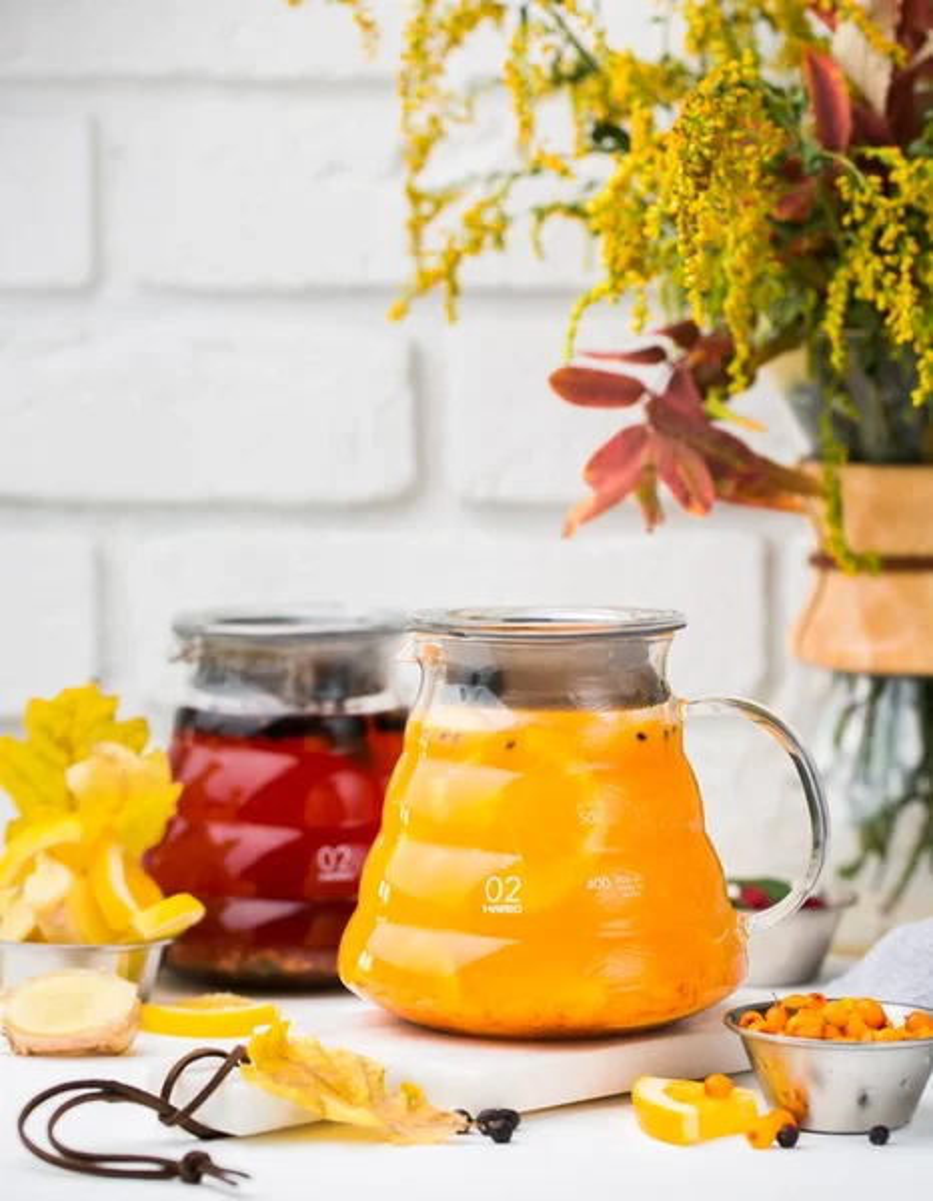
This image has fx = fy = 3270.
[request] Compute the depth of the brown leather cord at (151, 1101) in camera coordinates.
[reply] 93.2cm
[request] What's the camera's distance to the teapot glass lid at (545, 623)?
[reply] 99.6cm
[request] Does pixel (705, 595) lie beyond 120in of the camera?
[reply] No
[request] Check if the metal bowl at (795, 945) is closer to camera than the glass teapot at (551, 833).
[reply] No
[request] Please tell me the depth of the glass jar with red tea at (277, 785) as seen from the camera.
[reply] 110.3cm
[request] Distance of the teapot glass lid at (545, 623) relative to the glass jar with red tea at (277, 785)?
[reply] 14.9cm
